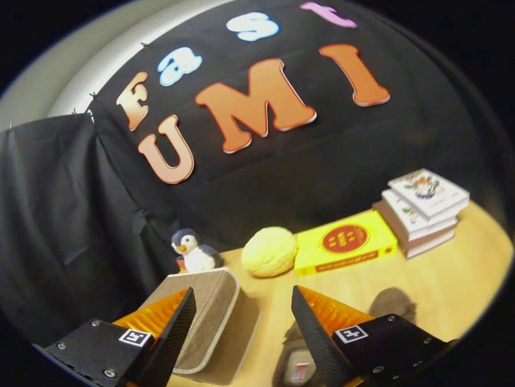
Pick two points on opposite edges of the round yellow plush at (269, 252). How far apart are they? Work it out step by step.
Physical size ≈ 14.7 cm
Endpoints: (242, 252), (296, 252)
Size in pixels = 296 - 242 = 54 px
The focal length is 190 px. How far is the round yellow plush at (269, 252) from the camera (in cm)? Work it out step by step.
Distance = focal length × physical size / size in pixels = 190 × 14.7 / 54 = 51.7 cm
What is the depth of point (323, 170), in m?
0.62
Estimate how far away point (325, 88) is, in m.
0.47
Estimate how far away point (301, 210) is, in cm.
71.8
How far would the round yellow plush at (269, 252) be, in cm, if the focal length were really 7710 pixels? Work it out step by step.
Distance = focal length × physical size / size in pixels = 7710 × 14.7 / 54 = 2098.8 cm
